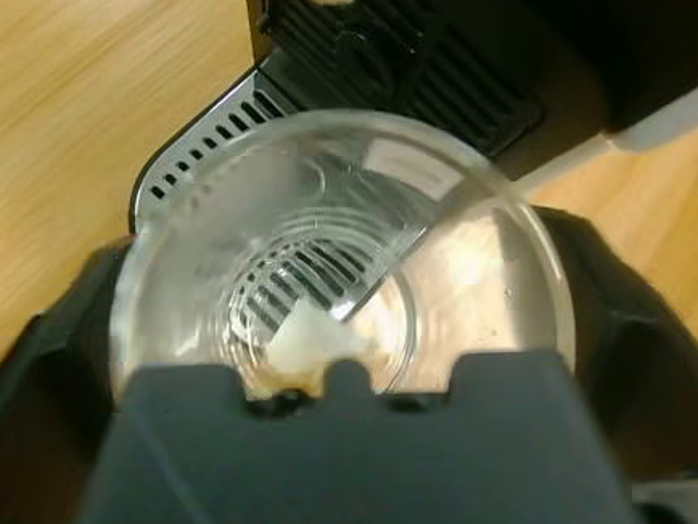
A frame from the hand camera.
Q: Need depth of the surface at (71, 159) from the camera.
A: 17.3 centimeters
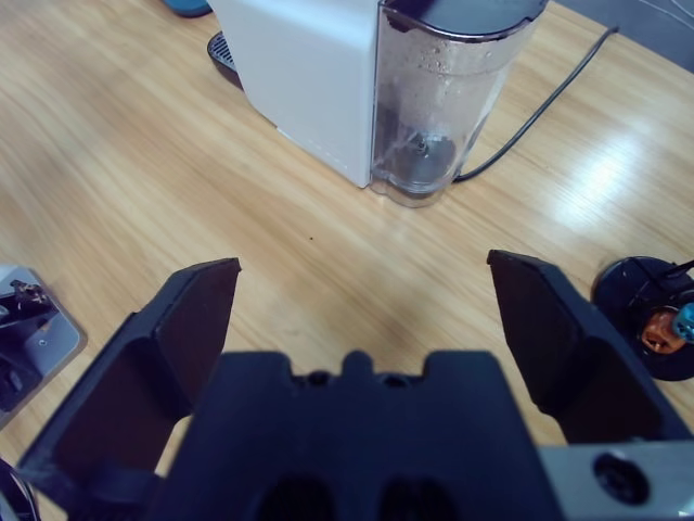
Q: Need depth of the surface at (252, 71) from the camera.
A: 30.5 centimeters
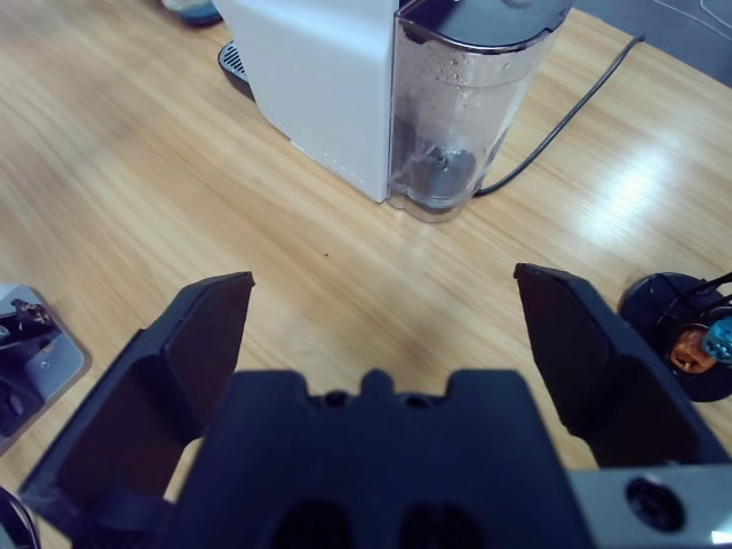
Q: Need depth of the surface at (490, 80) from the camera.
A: 18.9 centimeters
